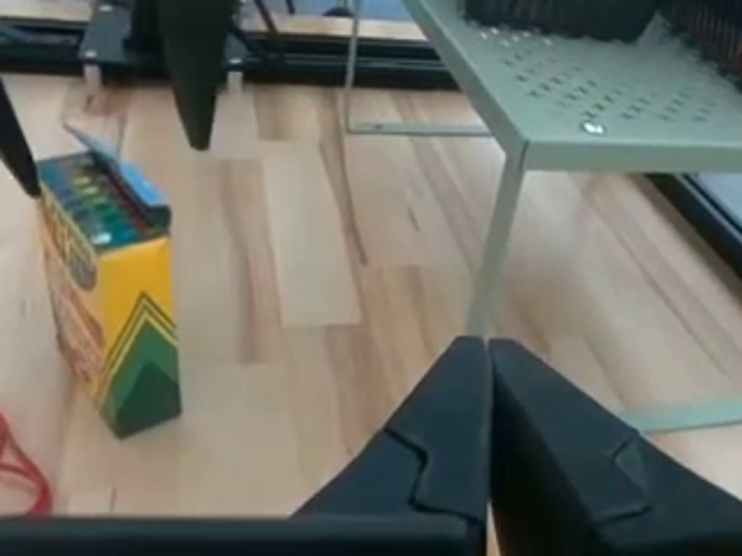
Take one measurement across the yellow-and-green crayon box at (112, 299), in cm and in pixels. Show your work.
Actual span ≈ 11.6 cm
Edges: (100, 152), (124, 436)
Span in pixels = √((124 − 100)² + (436 − 152)²) = 285 px
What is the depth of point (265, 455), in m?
0.315
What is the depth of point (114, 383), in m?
0.294
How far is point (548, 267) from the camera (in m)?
0.465
